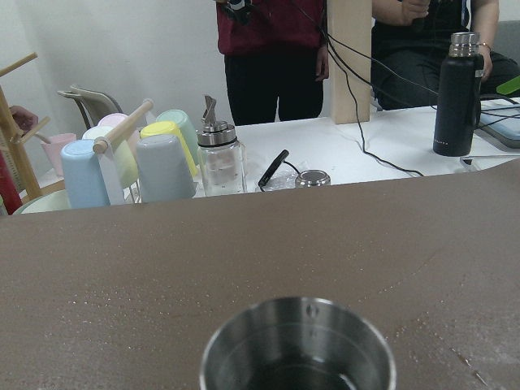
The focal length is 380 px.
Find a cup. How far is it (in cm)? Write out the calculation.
Position in the image: (288, 343)
Endpoints: (208, 343), (386, 343)
Apparent size = 386 - 208 = 178 px
True size ≈ 11.5 cm
Distance = focal length × true size / apparent size = 380 × 11.5 / 178 = 24.6 cm
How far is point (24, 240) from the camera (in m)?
0.400
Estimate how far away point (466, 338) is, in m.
0.234
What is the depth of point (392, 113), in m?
1.056
